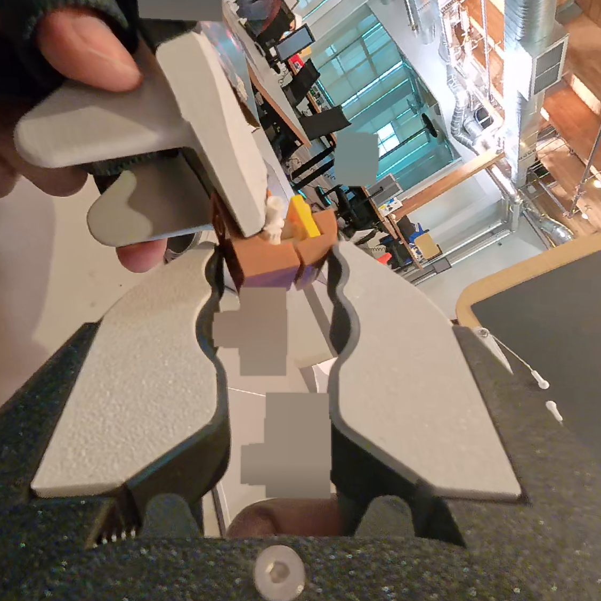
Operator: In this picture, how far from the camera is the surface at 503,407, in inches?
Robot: 3.1 inches
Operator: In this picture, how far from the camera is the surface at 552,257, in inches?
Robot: 23.9 inches
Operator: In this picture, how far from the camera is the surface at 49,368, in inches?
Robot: 3.1 inches
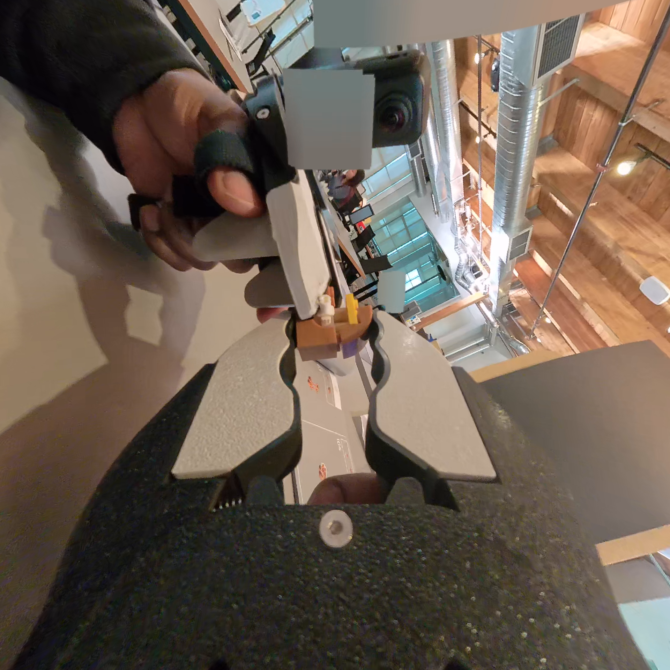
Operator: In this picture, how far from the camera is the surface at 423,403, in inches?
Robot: 3.1 inches
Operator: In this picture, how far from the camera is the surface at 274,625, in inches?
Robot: 1.6 inches
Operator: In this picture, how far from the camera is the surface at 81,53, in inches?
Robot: 6.0 inches
